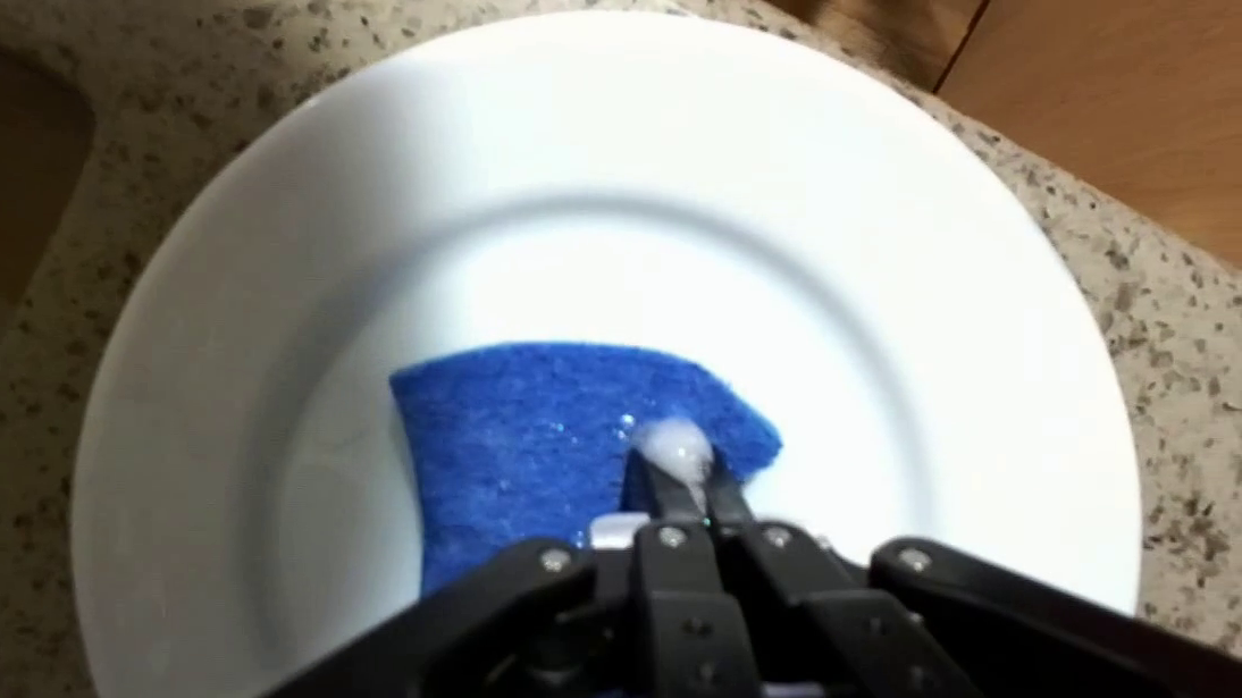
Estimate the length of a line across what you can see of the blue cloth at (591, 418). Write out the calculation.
Real span ≈ 6.8 cm
Edges: (414, 482), (713, 374)
Span in pixels = √((713 - 414)² + (482 - 374)²) = 318 px
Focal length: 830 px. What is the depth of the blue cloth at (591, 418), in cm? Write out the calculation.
Depth = focal length × real span / span in pixels = 830 × 6.8 / 318 = 17.7 cm
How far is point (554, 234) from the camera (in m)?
0.18
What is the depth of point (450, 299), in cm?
17.9
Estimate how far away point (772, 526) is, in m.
0.13
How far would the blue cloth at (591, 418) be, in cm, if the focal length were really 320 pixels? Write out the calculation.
Depth = focal length × real span / span in pixels = 320 × 6.8 / 318 = 6.8 cm
